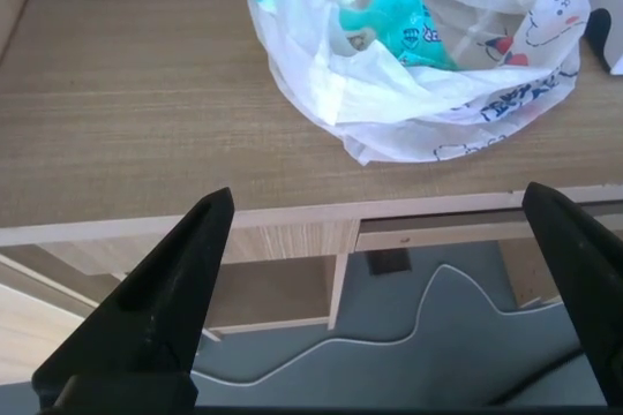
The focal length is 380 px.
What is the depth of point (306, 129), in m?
0.321
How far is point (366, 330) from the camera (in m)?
0.924
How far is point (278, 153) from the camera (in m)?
0.307
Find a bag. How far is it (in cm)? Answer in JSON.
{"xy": [434, 81], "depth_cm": 26.3}
